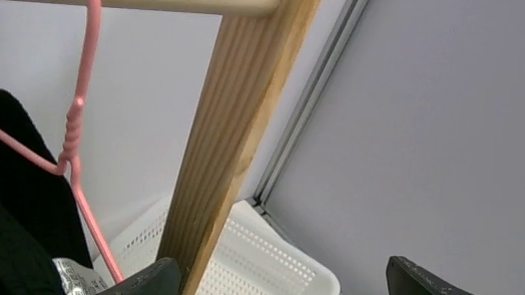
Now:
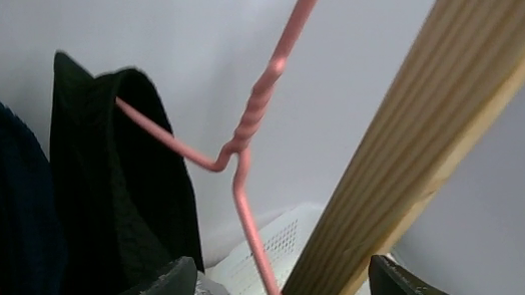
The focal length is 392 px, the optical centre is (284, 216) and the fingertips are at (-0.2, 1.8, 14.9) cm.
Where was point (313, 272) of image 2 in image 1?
[174, 246]
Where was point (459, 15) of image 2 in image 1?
[232, 45]
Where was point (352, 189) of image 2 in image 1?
[189, 174]
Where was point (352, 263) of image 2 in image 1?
[200, 231]
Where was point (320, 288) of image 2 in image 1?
[181, 257]
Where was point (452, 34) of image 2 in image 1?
[231, 58]
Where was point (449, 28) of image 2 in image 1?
[228, 53]
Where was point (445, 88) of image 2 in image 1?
[234, 94]
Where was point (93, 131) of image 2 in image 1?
out of view
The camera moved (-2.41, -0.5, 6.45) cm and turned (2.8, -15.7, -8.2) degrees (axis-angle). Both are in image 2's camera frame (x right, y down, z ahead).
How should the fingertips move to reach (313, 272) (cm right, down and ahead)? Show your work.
In image 1: (174, 246)
Lens distortion: small
Without the rotation = (174, 246) rotated by (-2.8, 15.7, 8.2) degrees = (279, 256)
Parallax in x = 279 - 313 = -34 px
Pixels from centre = 279 - 284 = -5 px
Depth = (focal length · move right - pixels from centre · move ahead) / parallax = (392 · (-2.41) - (-5) · 6.45) / (-34) = (-944.72 - (-32.25)) / (-34) = -912.47 / (-34) = 26.8 cm
Right of the camera = (x - centre x) · depth / focal length = (313 - 284) · 26.8 / 392 = 2.0 cm
Down from the camera = (y - centre y) · depth / focal length = (272 - 216) · 26.8 / 392 = 3.8 cm
Offset = (right, down, depth) - fingertips = (2.0, 3.8, 26.8) - (-0.2, 1.8, 14.9) = (2.2, 2.0, 11.9) cm
Would the fingertips close on that exact spot? no
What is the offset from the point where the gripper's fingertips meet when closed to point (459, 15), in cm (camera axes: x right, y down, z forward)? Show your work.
In image 1: (232, 45)
Lens distortion: small
Without the rotation = (232, 45) rotated by (-2.8, 15.7, 8.2) degrees = (363, 68)
Parallax in x = 363 - 459 = -96 px
Pixels from centre = 363 - 284 = 79 px
Depth = (focal length · move right - pixels from centre · move ahead) / parallax = (392 · (-2.41) - 79 · 6.45) / (-96) = (-944.72 - 509.55) / (-96) = -1454.27 / (-96) = 15.1 cm
Right of the camera = (x - centre x) · depth / focal length = (459 - 284) · 15.1 / 392 = 6.7 cm
Down from the camera = (y - centre y) · depth / focal length = (15 - 216) · 15.1 / 392 = -7.7 cm
Offset = (right, down, depth) - fingertips = (6.7, -7.7, 15.1) - (-0.2, 1.8, 14.9) = (6.9, -9.5, 0.2) cm
Would the fingertips close on that exact spot? no
